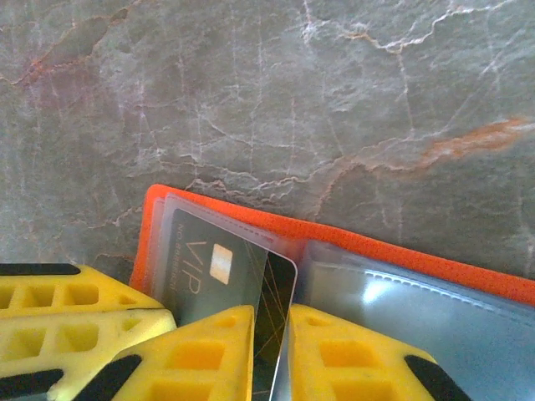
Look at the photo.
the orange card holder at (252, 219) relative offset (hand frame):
left: 1 cm, up: 2 cm, forward: 2 cm
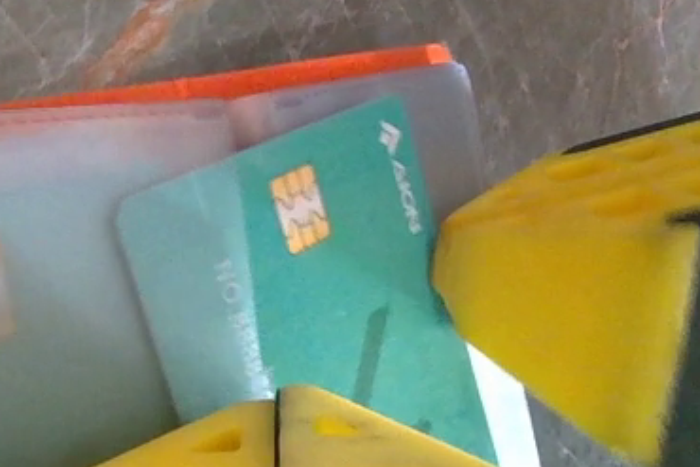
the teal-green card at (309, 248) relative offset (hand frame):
right: 0 cm, up: 1 cm, forward: 2 cm
